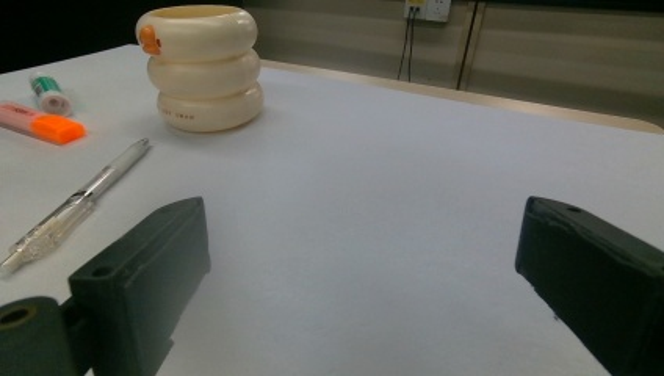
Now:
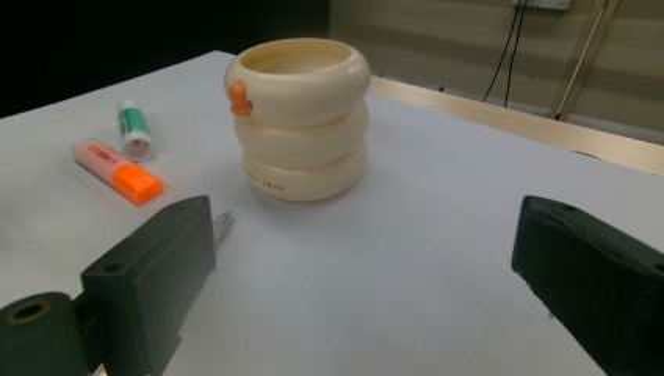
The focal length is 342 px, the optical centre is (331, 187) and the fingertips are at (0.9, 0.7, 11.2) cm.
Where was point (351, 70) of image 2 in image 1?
[240, 21]
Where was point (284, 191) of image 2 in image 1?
[194, 120]
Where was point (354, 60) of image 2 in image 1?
[243, 15]
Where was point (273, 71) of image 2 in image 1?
[176, 17]
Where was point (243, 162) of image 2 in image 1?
[158, 103]
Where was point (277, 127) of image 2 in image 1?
[183, 63]
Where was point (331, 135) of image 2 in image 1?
[228, 71]
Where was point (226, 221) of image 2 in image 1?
[144, 145]
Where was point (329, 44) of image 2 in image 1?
[223, 8]
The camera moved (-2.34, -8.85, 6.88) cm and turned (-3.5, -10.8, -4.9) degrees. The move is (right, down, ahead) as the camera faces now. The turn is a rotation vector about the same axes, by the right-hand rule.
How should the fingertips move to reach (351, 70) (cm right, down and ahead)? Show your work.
Match in image 1: (240, 21)
Lens distortion: small
Corrected for the turn = (240, 21) rotated by (3.5, 10.8, 4.9) degrees = (320, -5)
Disparity in y = -5 - 70 = -75 px
Pixels from centre = -5 - 187 = -192 px
Depth = (focal length * move down - pixels from centre * move ahead) / disparity = (342 * (-8.85) - (-192) * 6.88) / (-75) = (-3026.7 - (-1320.96)) / (-75) = -1705.74 / (-75) = 22.7 cm
Right of the camera = (x - centre x) * depth / focal length = (351 - 331) * 22.7 / 342 = 1.3 cm
Down from the camera = (y - centre y) * depth / focal length = (70 - 187) * 22.7 / 342 = -7.8 cm
From the fingertips = (right, down, depth) - fingertips = (1.3, -7.8, 22.7) - (0.9, 0.7, 11.2) = (0.4, -8.5, 11.5) cm
Between the fingers? no
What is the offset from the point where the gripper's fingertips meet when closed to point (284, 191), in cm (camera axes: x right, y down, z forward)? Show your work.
Match in image 1: (194, 120)
Lens distortion: small
Corrected for the turn = (194, 120) rotated by (3.5, 10.8, 4.9) degrees = (270, 94)
Disparity in y = 94 - 191 = -97 px
Pixels from centre = 94 - 187 = -93 px
Depth = (focal length * move down - pixels from centre * move ahead) / disparity = (342 * (-8.85) - (-93) * 6.88) / (-97) = (-3026.7 - (-639.84)) / (-97) = -2386.86 / (-97) = 24.6 cm
Right of the camera = (x - centre x) * depth / focal length = (284 - 331) * 24.6 / 342 = -3.4 cm
Down from the camera = (y - centre y) * depth / focal length = (191 - 187) * 24.6 / 342 = 0.3 cm
From the fingertips = (right, down, depth) - fingertips = (-3.4, 0.3, 24.6) - (0.9, 0.7, 11.2) = (-4.3, -0.4, 13.4) cm
Between the fingers? no
